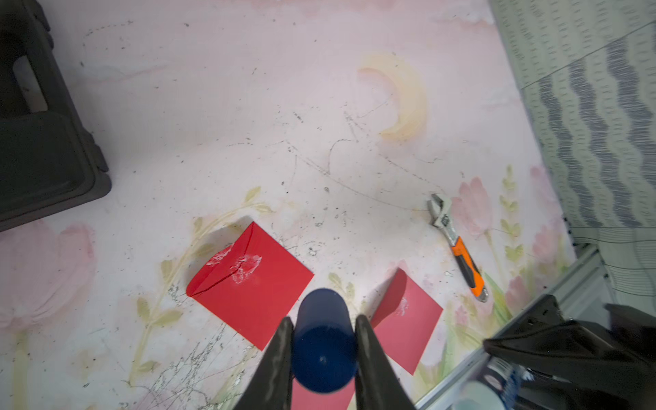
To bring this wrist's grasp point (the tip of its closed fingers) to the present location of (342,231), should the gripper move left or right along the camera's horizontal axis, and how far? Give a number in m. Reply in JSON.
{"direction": "right", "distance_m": 0.029}

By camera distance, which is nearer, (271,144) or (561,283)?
(271,144)

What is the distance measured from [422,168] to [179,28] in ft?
1.353

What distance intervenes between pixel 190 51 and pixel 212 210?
0.201 m

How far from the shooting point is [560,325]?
0.188m

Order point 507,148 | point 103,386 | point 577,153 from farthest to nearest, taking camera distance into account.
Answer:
point 577,153 → point 507,148 → point 103,386

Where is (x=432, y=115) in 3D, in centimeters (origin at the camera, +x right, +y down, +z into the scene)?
(20.3, -14.7, 43.0)

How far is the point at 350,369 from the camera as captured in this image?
0.067 metres

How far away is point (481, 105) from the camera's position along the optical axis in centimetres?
47.6

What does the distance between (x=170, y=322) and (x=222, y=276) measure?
0.070 meters

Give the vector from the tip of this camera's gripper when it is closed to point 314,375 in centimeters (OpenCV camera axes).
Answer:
(-0.3, 0.6, -1.7)

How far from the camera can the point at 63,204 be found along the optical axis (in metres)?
0.224

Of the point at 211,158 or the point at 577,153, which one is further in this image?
the point at 577,153

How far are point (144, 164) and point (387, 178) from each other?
339 millimetres

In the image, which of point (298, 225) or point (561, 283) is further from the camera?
point (561, 283)

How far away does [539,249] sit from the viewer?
48.8 centimetres

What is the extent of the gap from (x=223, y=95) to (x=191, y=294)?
24.1cm

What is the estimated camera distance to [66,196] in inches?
8.31

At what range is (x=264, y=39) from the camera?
0.340 meters

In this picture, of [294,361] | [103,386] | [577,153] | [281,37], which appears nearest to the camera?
[294,361]

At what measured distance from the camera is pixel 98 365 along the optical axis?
9.56 inches

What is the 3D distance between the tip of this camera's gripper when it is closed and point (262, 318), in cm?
23.6

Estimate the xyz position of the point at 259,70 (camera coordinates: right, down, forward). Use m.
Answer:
(-0.092, -0.174, 0.332)

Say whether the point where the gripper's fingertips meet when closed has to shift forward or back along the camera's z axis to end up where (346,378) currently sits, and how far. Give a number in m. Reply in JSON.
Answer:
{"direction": "back", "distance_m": 0.031}

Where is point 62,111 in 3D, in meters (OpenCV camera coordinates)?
(-0.251, -0.079, 0.221)

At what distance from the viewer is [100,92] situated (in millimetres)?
268

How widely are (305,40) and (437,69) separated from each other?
263 millimetres
